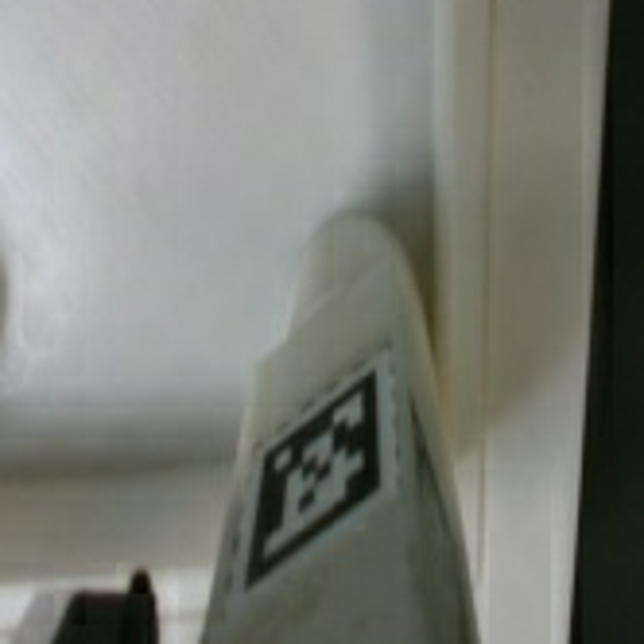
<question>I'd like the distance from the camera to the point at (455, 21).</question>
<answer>10.6 cm.</answer>
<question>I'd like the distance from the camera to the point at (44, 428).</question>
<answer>15.5 cm.</answer>
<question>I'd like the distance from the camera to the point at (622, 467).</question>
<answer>15.6 cm.</answer>
